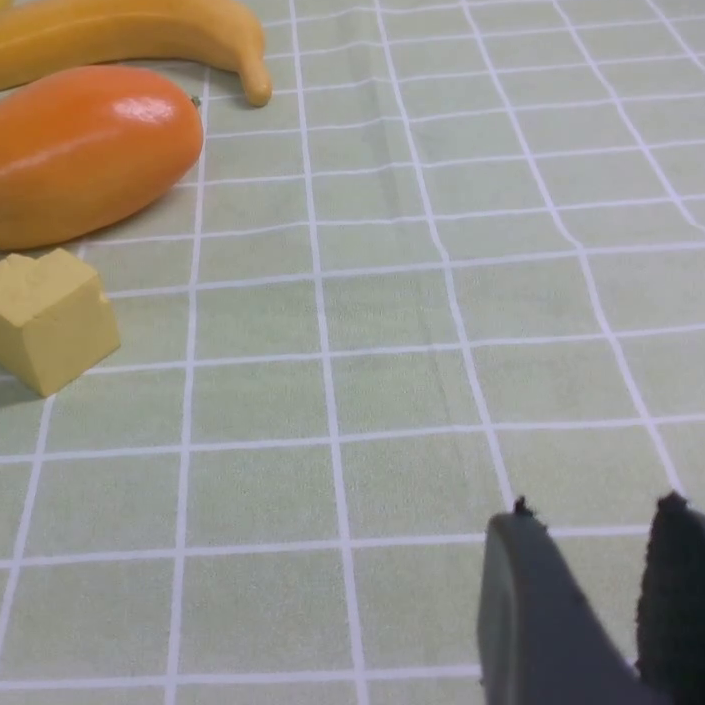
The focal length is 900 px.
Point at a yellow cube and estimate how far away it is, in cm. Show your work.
Pixel: (41, 311)
Opposite edges: (9, 255), (79, 375)
Size in the image = sqrt((79 - 9)**2 + (375 - 255)**2) = 139 px
Physical size ~ 5.0 cm
Distance from the camera = focal length * physical size / size in the image = 900 * 5.0 / 139 = 32.4 cm
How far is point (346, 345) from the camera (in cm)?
32.5
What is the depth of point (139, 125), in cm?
36.8
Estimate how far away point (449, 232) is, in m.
0.366
